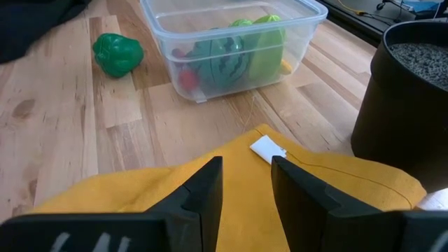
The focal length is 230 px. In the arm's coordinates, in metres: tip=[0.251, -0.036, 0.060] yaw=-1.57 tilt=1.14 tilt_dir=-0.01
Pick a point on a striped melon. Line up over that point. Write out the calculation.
Striped melon: pixel (227, 62)
Where the gripper would land: (239, 225)
Error right in the picture ≈ -0.010 m
Error up in the picture ≈ 0.138 m
Picture right, in the arm's axes = (cos(yaw), sin(yaw)) = (cos(-1.57), sin(-1.57)) = (0.001, -1.000)
Picture up, in the arm's axes = (-sin(yaw), cos(yaw)) = (1.000, 0.001)
Move = error right × picture right + error up × picture up = -0.010 × (0.001, -1.000) + 0.138 × (1.000, 0.001) = (0.138, 0.010) m
Goal = tip + move = (0.251, -0.036) + (0.138, 0.010) = (0.389, -0.026) m
Distance to move = √(0.138² + 0.010²) = 0.138 m
Lined up before the move (within 0.02 m)? 0.138 ≥ 0.02, so no
